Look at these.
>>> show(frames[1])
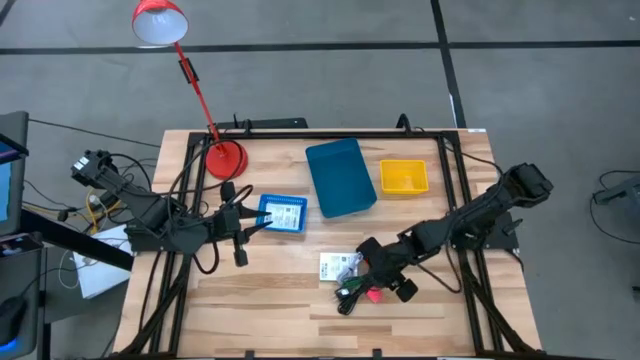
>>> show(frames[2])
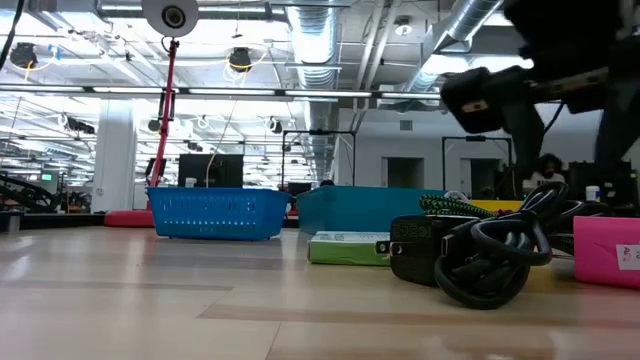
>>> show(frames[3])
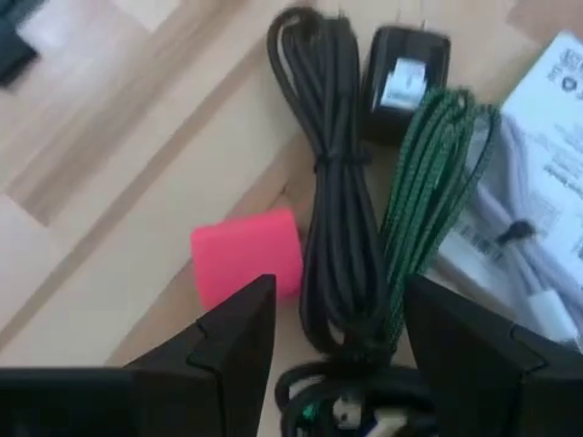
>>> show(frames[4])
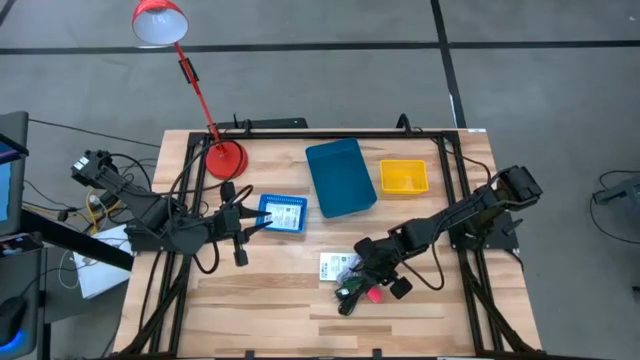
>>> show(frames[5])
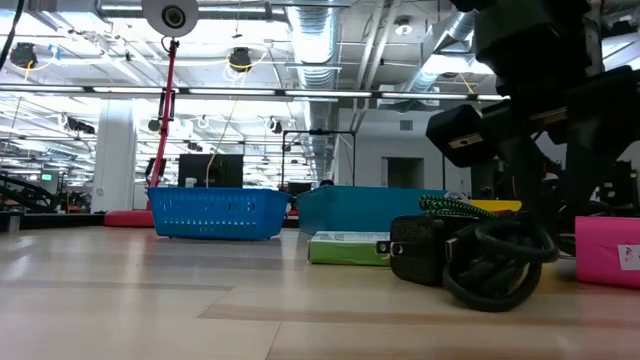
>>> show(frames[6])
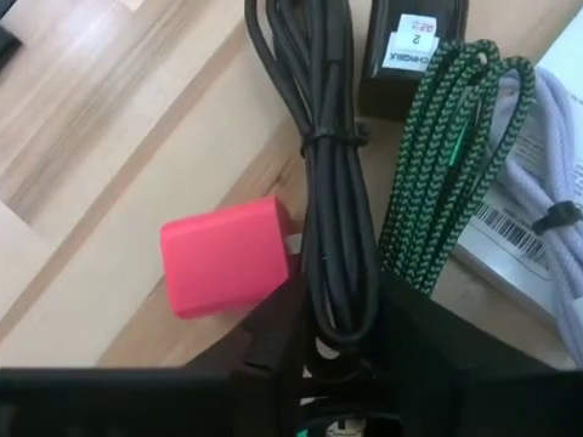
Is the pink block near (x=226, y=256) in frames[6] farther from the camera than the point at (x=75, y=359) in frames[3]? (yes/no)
no

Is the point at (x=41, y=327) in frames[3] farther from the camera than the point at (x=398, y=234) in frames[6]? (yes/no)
yes

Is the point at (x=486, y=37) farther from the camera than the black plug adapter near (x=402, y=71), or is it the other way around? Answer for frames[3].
the point at (x=486, y=37)

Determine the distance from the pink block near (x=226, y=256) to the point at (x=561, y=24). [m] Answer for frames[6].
approximately 0.155 metres

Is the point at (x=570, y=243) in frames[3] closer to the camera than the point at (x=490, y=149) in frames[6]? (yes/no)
no

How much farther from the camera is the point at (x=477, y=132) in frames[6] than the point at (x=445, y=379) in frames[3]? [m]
0.033 metres

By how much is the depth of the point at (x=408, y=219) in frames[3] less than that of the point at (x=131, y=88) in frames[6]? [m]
0.033 metres

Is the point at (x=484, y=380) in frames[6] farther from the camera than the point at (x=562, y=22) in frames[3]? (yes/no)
no

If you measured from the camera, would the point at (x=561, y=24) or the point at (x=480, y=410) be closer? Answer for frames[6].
the point at (x=480, y=410)

